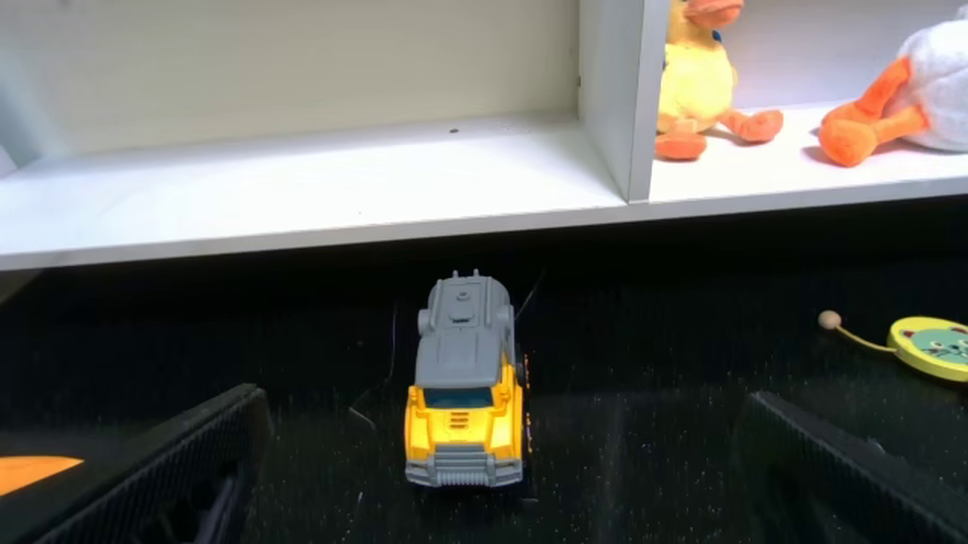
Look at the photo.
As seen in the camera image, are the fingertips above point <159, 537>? Yes.
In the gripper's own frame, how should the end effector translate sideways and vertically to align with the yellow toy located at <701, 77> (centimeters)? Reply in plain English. The in-plane displacement from the gripper axis to the yellow toy located at <701, 77> amounts to 14.1 centimeters to the right and 4.4 centimeters up.
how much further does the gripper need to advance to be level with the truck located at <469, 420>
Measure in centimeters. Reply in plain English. The approach-axis offset between the TCP and the truck located at <469, 420> is 10.1 centimeters.
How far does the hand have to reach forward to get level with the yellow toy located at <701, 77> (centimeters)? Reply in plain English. The approach depth from the fingertips to the yellow toy located at <701, 77> is about 30.9 centimeters.
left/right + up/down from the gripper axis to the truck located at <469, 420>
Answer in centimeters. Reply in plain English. Aligning the claw with the truck located at <469, 420> in the tool frame takes 0.9 centimeters to the left and 8.8 centimeters down.
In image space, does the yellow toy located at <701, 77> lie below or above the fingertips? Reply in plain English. The yellow toy located at <701, 77> appears above the fingertips in the frame.
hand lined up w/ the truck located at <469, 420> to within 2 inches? No
